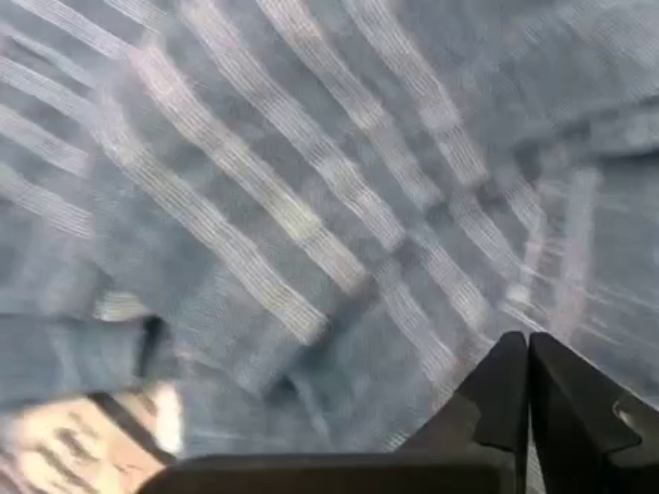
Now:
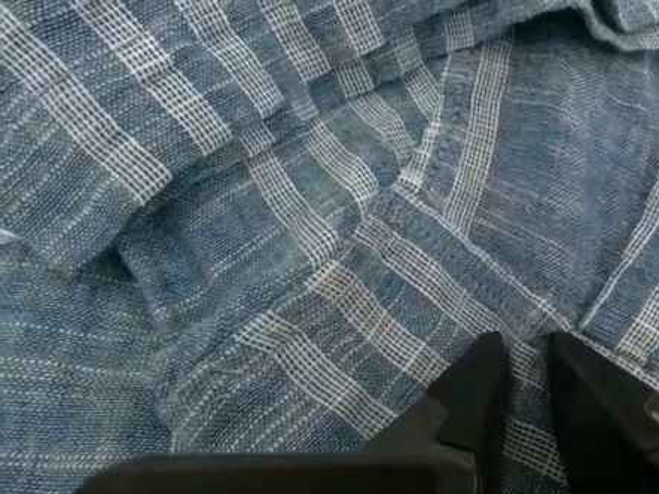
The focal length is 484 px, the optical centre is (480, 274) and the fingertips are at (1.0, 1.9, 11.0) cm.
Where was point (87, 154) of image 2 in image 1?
[267, 309]
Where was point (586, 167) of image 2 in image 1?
out of view
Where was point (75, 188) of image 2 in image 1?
[260, 334]
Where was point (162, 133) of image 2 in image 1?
[317, 285]
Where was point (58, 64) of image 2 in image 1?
[248, 246]
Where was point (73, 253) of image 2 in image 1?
[261, 380]
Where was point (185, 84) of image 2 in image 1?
[331, 239]
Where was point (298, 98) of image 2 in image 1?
[416, 228]
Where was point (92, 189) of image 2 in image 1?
[272, 335]
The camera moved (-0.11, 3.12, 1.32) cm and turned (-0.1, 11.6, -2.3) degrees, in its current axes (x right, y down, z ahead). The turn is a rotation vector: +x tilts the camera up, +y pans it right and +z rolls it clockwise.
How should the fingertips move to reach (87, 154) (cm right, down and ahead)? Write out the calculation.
In image 1: (267, 309)
Lens distortion: small
Without the rotation = (267, 309) rotated by (0.1, -11.6, 2.3) degrees = (135, 301)
Disparity in y = 301 - 154 = 147 px
Pixels from centre = 301 - 274 = 27 px
Depth = (focal length · move down - pixels from centre · move ahead) / disparity = (484 · 3.12 - 27 · 1.32) / 147 = (1510.08 - 35.64) / 147 = 1474.44 / 147 = 10.0 cm
Right of the camera ≈ -8.3 cm
Down from the camera ≈ -2.5 cm
Offset = (right, down, depth) - fingertips = (-8.3, -2.5, 10.0) - (1.0, 1.9, 11.0) = (-9.3, -4.4, -1.0) cm
Between the fingers? no
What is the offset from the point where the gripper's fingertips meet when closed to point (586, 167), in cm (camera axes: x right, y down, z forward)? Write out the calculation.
In image 1: out of view, so can't triangulate
Estimated depth ≈ 12.0 cm
Right of the camera = (x - centre x) · depth / focal length = (586 - 480) · 12.0 / 484 = 2.6 cm
Down from the camera = (y - centre y) · depth / focal length = (167 - 274) · 12.0 / 484 = -2.7 cm
Offset = (right, down, depth) - fingertips = (2.6, -2.7, 12.0) - (1.0, 1.9, 11.0) = (1.6, -4.6, 1.0) cm
Between the fingers? no
